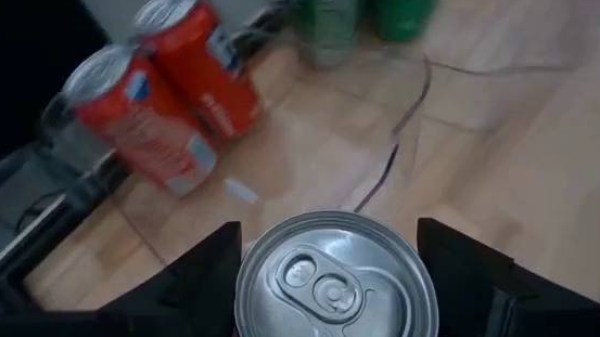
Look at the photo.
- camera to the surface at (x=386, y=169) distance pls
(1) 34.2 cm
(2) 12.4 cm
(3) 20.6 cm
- (1) 34.2 cm
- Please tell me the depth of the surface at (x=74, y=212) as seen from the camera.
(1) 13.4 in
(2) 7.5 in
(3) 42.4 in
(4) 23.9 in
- (1) 13.4 in
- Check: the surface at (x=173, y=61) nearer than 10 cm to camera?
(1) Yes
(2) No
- (2) No
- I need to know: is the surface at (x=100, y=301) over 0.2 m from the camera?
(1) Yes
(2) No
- (1) Yes
